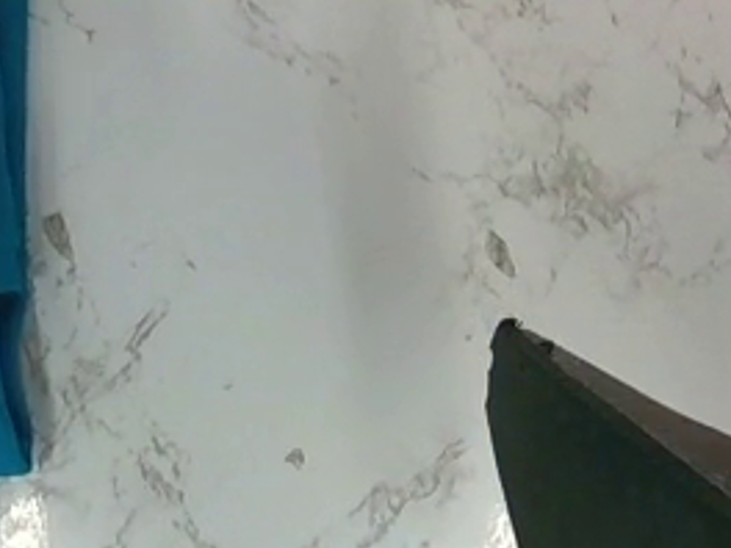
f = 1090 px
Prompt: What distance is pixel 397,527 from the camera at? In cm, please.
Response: 30.7 centimeters

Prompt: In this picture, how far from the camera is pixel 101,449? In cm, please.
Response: 31.0 centimeters

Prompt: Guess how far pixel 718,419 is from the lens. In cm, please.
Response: 30.9 centimeters

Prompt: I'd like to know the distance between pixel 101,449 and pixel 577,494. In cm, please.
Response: 21.3 centimeters

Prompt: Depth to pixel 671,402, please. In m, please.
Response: 0.310 meters

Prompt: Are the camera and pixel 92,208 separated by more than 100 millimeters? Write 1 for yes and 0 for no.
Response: 1

